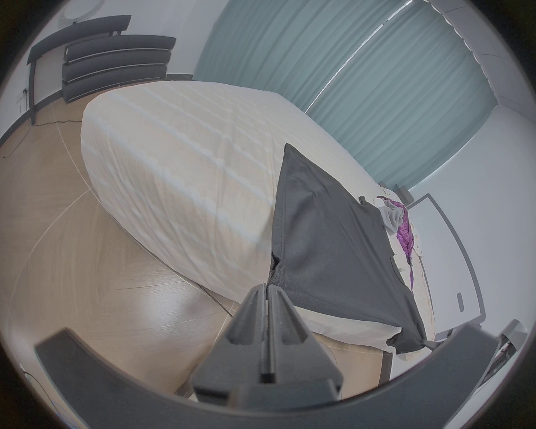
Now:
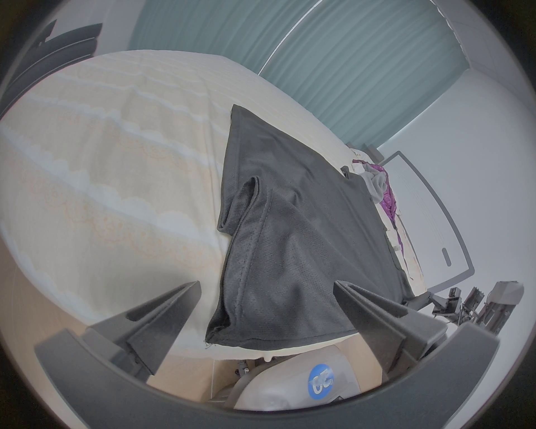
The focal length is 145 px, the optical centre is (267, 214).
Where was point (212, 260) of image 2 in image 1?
[269, 208]
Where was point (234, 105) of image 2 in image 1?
[286, 143]
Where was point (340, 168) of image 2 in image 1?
[358, 197]
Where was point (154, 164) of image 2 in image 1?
[250, 167]
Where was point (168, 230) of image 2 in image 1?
[255, 192]
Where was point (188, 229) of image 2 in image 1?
[262, 194]
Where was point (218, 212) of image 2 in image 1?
[274, 193]
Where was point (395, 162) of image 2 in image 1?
[424, 205]
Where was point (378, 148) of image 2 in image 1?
[410, 190]
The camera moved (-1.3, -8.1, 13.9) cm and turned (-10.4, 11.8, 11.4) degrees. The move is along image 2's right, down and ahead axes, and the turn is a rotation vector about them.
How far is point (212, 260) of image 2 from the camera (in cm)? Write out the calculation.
Match in image 1: (269, 208)
Lens distortion: small
With the camera's turn undone = (269, 208) rotated by (10.4, -11.8, -11.4) degrees = (235, 184)
Disparity in y = 184 − 260 = -76 px
Pixels from centre = 184 − 214 = -30 px
Depth = (focal length × move down − pixels from centre × move ahead) ÷ disparity = (145 × (-8.1) − (-30) × 13.9) ÷ (-76) = (-1174.5 − (-417)) ÷ (-76) = -757.5 ÷ (-76) = 10.0 cm
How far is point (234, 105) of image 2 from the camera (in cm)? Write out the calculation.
Match in image 1: (286, 143)
Lens distortion: too large to triangulate
Estimated depth ≈ 21.7 cm
